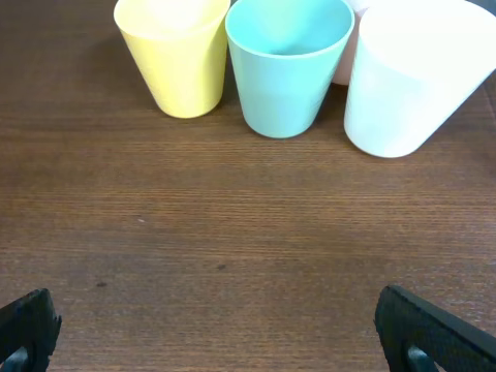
State the lateral offset of the teal cup at x=288, y=34 with respect to the gripper tips. Use mm.
Right 50 millimeters

How much farther forward along the tool axis is the teal cup at x=288, y=34 than the fingertips in mm?
199 millimeters

Tell me how far the end effector's fingertips are from the white cup at x=433, y=44. Use mm.
198 millimeters

